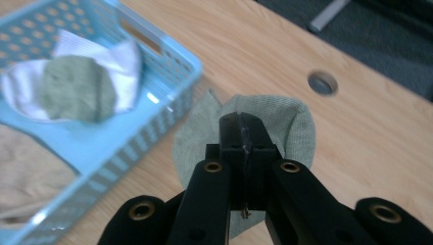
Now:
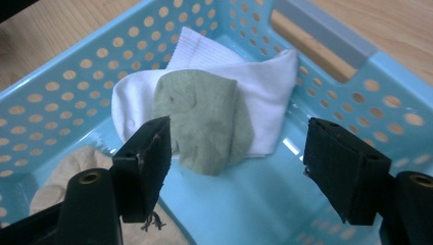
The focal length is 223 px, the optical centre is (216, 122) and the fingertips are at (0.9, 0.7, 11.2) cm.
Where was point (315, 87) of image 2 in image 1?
[153, 62]
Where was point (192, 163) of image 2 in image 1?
[70, 114]
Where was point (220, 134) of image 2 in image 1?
[87, 94]
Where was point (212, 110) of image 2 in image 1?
[81, 79]
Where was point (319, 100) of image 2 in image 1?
[159, 71]
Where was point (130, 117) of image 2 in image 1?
[20, 93]
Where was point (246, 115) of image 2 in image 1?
[110, 84]
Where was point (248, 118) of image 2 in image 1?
[112, 86]
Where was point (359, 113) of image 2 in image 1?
[174, 73]
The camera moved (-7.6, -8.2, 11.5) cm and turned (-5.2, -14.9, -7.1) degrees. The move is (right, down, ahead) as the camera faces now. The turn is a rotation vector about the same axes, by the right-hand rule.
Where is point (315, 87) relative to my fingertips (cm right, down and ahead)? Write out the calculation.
In image 1: (153, 62)
Lens distortion: small
Corrected for the turn = (153, 62) rotated by (5.2, 14.9, 7.1) degrees = (221, 38)
Shift in x = 221 − 315 = -94 px
Pixels from centre = 221 − 216 = 5 px
Depth = (focal length × move right − pixels from centre × move ahead) ÷ shift = (223 × (-7.6) − 5 × 11.5) ÷ (-94) = (-1694.8 − 57.5) ÷ (-94) = -1752.3 ÷ (-94) = 18.6 cm
Right of the camera = (x − centre x) × depth ÷ focal length = (315 − 216) × 18.6 ÷ 223 = 8.3 cm
Down from the camera = (y − centre y) × depth ÷ focal length = (87 − 122) × 18.6 ÷ 223 = -2.9 cm
Offset = (right, down, depth) − fingertips = (8.3, -2.9, 18.6) − (0.9, 0.7, 11.2) = (7.4, -3.6, 7.4) cm
Would the fingertips close on that exact spot? no
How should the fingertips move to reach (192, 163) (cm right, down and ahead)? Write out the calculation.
In image 1: (70, 114)
Lens distortion: small
Corrected for the turn = (70, 114) rotated by (5.2, 14.9, 7.1) degrees = (144, 83)
Shift in y = 83 − 163 = -80 px
Pixels from centre = 83 − 122 = -39 px
Depth = (focal length × move down − pixels from centre × move ahead) ÷ shift = (223 × (-8.2) − (-39) × 11.5) ÷ (-80) = (-1828.6 − (-448.5)) ÷ (-80) = -1380.1 ÷ (-80) = 17.3 cm
Right of the camera = (x − centre x) × depth ÷ focal length = (192 − 216) × 17.3 ÷ 223 = -1.9 cm
Down from the camera = (y − centre y) × depth ÷ focal length = (163 − 122) × 17.3 ÷ 223 = 3.2 cm
Offset = (right, down, depth) − fingertips = (-1.9, 3.2, 17.3) − (0.9, 0.7, 11.2) = (-2.8, 2.5, 6.1) cm
Would the fingertips close on that exact spot? no
